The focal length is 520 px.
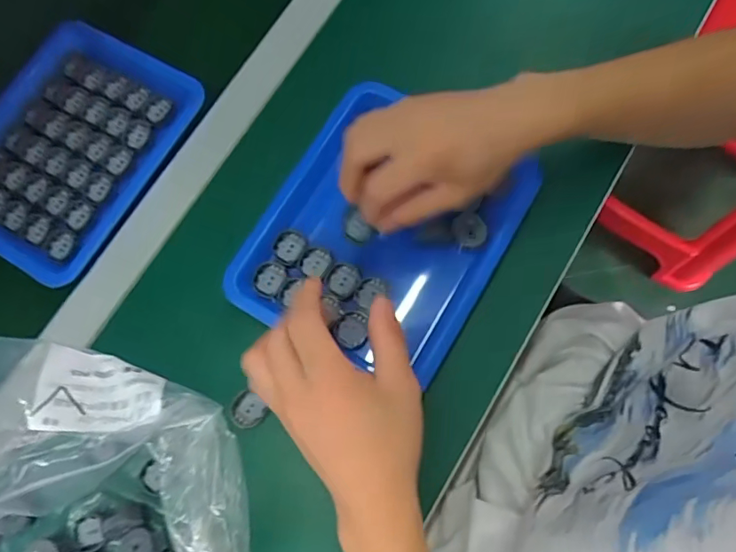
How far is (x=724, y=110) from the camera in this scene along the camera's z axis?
14.19 inches

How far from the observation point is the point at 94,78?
0.482 m

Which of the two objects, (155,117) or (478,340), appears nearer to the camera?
(478,340)

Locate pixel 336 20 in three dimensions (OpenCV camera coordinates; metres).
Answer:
(-0.025, -0.202, 0.408)

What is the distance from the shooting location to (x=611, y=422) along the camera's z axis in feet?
1.287

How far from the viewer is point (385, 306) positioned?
316 millimetres

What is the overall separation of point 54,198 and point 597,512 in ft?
1.586

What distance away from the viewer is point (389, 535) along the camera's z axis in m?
0.289

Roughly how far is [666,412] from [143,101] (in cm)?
48.9

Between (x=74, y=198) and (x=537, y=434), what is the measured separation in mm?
460

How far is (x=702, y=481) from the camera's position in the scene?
10.27 inches

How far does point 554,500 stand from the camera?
36.4cm

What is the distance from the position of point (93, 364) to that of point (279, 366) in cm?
14.5

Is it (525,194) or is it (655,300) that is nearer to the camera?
(525,194)

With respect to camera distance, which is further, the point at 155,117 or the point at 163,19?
the point at 163,19

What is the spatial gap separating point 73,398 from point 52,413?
0.051 feet

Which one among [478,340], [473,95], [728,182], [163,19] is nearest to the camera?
[473,95]

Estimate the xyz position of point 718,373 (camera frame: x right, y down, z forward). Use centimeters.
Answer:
(20.1, 5.6, 30.4)

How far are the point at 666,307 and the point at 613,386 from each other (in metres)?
0.761

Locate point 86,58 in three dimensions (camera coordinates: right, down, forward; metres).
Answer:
(-0.270, -0.209, 0.486)

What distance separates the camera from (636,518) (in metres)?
0.272

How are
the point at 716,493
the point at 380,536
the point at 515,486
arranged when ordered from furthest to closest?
the point at 515,486 → the point at 380,536 → the point at 716,493

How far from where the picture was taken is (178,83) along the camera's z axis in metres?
0.462
